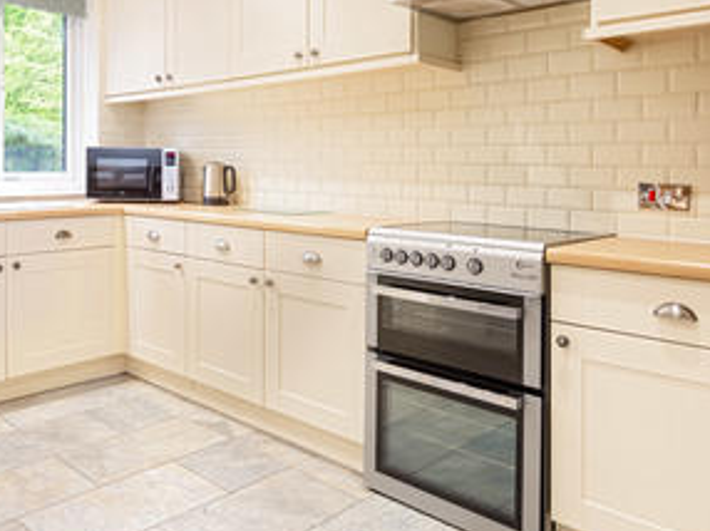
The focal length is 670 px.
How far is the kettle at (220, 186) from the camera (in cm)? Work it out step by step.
Opposite edges: (218, 161), (218, 205)
Real span ≈ 24.7 cm
Span in the image = 205 - 161 = 44 px
Depth = focal length · real span / span in the image = 670 · 24.7 / 44 = 376.1 cm
